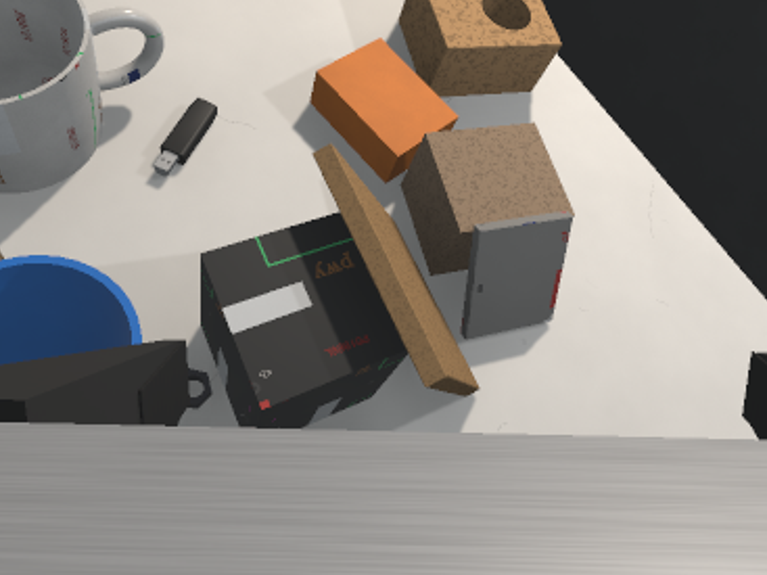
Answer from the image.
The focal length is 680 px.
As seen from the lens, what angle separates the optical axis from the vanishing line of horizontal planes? 63 degrees
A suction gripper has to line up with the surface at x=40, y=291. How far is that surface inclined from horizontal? 85 degrees
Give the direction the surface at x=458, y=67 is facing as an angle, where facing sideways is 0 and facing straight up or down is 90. 0 degrees
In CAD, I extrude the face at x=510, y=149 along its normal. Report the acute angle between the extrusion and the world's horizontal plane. 90 degrees
